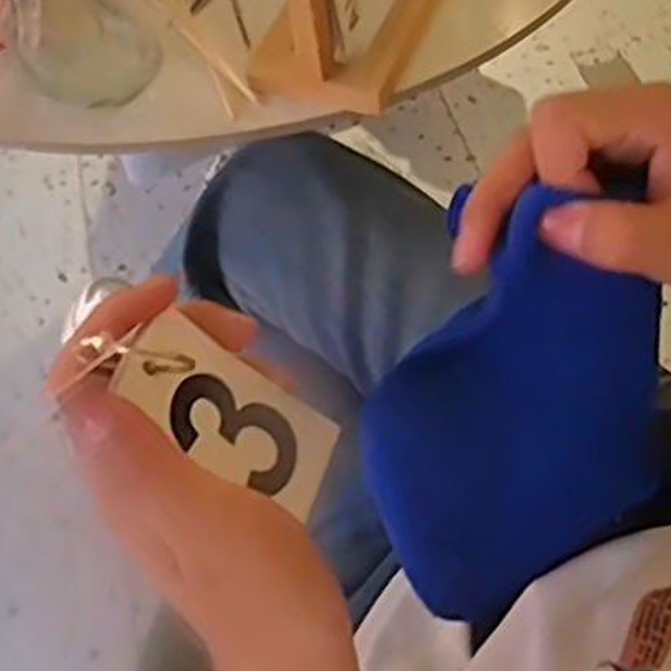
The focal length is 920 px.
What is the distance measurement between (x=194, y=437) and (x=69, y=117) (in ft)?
1.120

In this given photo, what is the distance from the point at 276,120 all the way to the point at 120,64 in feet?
0.320

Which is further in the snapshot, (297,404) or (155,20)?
(155,20)

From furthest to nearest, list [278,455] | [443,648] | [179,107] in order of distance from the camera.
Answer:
1. [179,107]
2. [443,648]
3. [278,455]

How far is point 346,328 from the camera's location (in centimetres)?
57.6

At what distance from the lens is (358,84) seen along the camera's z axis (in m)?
0.520

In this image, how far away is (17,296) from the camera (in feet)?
4.596

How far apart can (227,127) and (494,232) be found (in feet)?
0.974

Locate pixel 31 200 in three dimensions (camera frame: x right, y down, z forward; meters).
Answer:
(-0.451, -0.212, 1.460)

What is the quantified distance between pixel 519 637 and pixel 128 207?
3.845ft

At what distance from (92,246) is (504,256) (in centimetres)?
121.3

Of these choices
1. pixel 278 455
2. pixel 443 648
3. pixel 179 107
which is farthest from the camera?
pixel 179 107

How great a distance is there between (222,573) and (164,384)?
0.056m

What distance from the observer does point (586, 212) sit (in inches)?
10.45

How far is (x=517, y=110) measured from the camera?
1.453m

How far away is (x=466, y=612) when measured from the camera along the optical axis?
16.32 inches

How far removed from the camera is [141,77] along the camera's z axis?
0.561 metres

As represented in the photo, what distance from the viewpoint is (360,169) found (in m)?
0.625

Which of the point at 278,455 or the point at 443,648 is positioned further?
the point at 443,648

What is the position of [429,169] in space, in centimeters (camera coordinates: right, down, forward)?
(14.9, -26.6, 144.2)

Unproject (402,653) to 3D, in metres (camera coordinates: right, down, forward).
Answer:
(0.033, 0.142, 0.443)

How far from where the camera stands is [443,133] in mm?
1452
